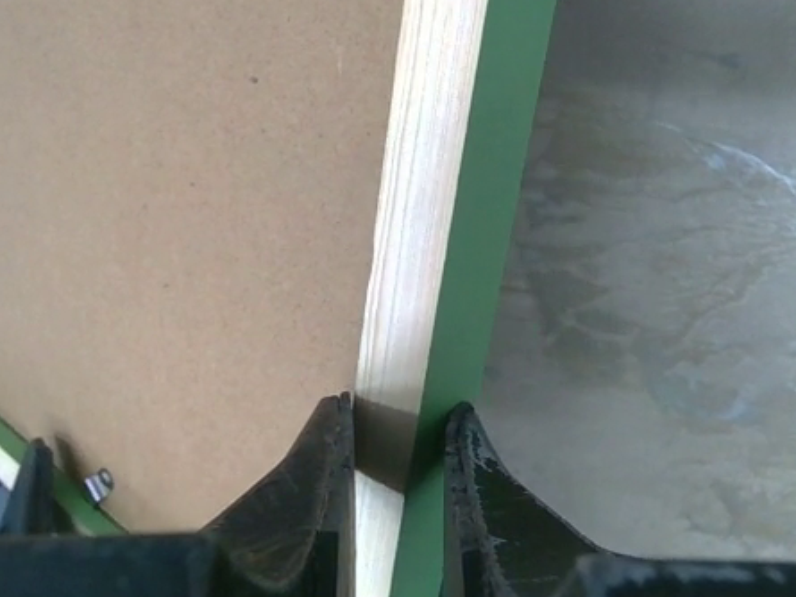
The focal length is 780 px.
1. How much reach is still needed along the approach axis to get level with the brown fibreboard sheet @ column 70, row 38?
The gripper's remaining advance to be level with the brown fibreboard sheet @ column 70, row 38 is 9.9 centimetres.
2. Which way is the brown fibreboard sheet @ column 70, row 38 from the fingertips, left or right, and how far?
The side offset from the fingertips to the brown fibreboard sheet @ column 70, row 38 works out to 8.6 centimetres left.
